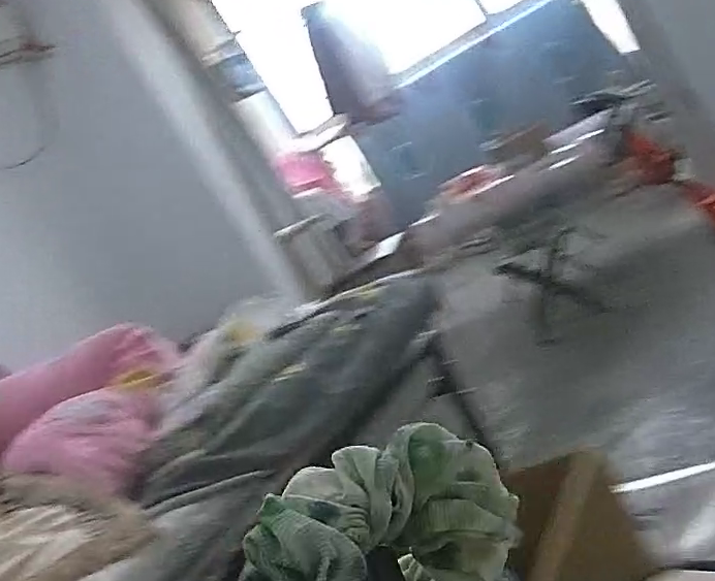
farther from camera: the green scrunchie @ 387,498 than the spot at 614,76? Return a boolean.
false

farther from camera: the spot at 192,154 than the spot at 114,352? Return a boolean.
true

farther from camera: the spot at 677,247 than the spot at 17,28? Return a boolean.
false

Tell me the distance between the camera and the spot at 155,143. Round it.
I'd say 3.2 m.

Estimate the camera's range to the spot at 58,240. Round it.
I'd say 3.1 m.

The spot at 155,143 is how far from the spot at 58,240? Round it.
It comes to 0.6 m.

